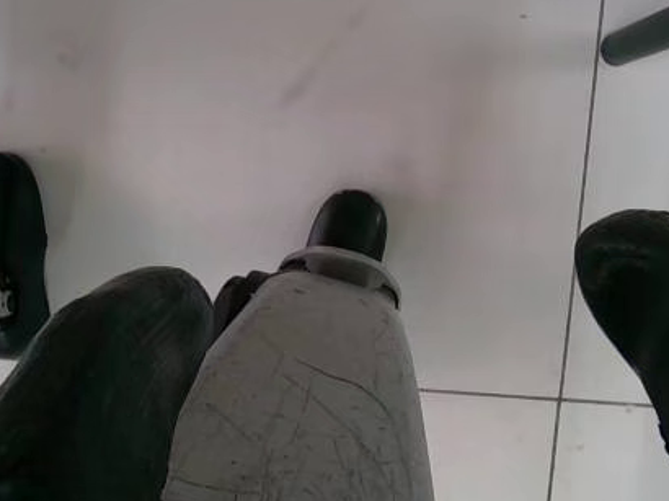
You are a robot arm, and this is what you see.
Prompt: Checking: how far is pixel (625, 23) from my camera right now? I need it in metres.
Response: Approx. 0.549 m

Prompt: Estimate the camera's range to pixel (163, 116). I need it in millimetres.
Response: Approx. 576 mm

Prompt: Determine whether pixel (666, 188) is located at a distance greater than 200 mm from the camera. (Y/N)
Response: Y

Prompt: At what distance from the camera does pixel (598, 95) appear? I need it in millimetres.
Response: Approx. 558 mm

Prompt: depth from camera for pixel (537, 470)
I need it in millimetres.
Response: Approx. 618 mm

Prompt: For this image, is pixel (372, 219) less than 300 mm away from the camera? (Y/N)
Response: N

